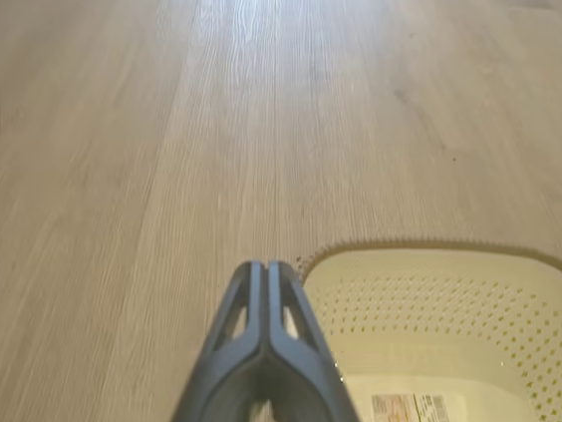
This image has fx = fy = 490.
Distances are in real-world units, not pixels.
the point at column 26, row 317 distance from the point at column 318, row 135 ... 52.8 centimeters
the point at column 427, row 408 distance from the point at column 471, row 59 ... 81.3 centimeters
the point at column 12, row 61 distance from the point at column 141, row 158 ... 40.6 centimeters
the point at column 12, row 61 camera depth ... 94.9 centimeters
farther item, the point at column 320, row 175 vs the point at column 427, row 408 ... the point at column 320, row 175
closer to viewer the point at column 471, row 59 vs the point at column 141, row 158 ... the point at column 141, row 158
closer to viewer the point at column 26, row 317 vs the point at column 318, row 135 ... the point at column 26, row 317
